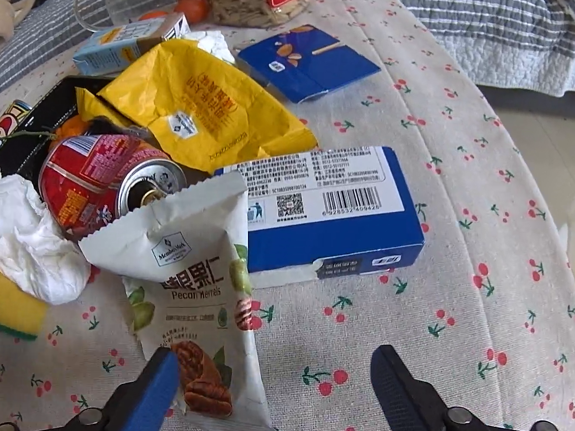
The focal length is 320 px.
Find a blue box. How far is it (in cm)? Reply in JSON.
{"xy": [335, 212], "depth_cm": 12.6}
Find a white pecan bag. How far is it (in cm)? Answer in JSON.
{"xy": [179, 250], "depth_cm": 11.7}
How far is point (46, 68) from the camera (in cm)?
30.6
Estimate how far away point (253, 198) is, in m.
0.13
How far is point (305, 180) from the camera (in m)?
0.13
